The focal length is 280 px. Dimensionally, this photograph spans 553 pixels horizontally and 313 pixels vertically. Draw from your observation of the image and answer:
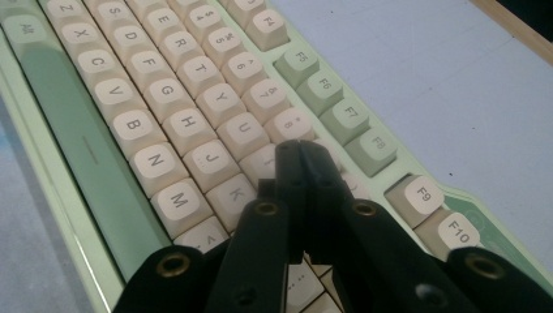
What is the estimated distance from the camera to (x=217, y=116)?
124mm

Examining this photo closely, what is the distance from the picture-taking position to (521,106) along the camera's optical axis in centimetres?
22.7

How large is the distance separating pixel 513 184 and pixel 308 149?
6.78 inches

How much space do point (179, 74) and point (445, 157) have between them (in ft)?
0.552

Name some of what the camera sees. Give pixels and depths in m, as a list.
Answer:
- keyboard (163,98): 0.122 m

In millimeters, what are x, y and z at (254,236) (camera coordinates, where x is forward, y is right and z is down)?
(63, -5, 18)

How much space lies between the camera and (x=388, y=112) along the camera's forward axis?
192 mm

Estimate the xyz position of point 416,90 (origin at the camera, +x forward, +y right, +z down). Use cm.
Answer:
(20.9, 10.4, -4.9)

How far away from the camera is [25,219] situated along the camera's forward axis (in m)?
0.116

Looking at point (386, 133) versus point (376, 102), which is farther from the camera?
point (376, 102)

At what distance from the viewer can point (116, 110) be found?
0.116 metres

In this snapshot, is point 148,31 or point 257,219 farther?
point 148,31

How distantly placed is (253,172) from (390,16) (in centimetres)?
21.7

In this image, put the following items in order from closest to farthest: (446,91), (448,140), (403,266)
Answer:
(403,266)
(448,140)
(446,91)

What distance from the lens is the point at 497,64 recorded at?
0.817 feet

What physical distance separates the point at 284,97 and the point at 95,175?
0.271 feet

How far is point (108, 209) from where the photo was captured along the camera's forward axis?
0.325ft

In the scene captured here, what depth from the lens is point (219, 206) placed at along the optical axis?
10.7 centimetres
